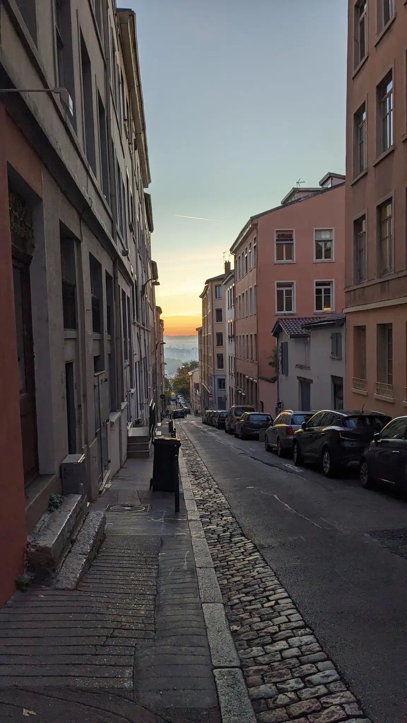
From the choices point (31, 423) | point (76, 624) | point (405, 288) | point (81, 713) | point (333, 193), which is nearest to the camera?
point (81, 713)

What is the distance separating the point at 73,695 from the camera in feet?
11.8

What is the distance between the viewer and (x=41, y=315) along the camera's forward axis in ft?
21.8

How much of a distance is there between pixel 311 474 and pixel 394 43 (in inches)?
476

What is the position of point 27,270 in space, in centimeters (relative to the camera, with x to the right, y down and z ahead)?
(-199, -103, 661)

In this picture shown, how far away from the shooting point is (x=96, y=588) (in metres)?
5.45

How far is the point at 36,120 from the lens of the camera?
583 centimetres

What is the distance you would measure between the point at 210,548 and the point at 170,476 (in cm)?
363

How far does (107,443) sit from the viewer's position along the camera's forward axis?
524 inches

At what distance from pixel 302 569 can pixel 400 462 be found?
4388mm

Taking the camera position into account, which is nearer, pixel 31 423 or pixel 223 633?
pixel 223 633

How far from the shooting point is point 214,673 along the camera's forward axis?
427cm

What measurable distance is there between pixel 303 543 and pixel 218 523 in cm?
201

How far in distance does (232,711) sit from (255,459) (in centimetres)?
1545

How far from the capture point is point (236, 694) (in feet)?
13.2

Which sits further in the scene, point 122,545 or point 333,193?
point 333,193

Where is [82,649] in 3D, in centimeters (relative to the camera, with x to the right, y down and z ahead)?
(-87, 207, 418)

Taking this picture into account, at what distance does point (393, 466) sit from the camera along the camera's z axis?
10547mm

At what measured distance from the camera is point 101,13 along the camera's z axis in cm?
1460

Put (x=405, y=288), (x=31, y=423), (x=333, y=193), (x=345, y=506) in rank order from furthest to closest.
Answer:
(x=333, y=193), (x=405, y=288), (x=345, y=506), (x=31, y=423)

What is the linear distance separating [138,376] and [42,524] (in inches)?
843

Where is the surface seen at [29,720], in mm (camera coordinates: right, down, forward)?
(-982, 2030, 3297)
